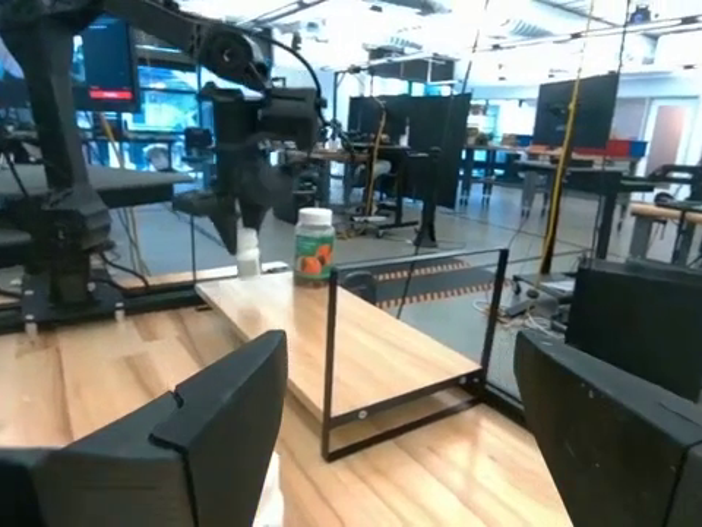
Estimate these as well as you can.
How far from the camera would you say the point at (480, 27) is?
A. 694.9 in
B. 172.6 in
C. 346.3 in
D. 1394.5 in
B.
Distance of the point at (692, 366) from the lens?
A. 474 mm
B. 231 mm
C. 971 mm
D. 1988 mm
D.
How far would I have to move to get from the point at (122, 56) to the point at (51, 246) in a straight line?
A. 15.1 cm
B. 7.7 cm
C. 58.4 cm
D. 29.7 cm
C.
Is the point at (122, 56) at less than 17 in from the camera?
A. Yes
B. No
B.
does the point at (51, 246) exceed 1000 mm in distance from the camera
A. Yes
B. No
B.
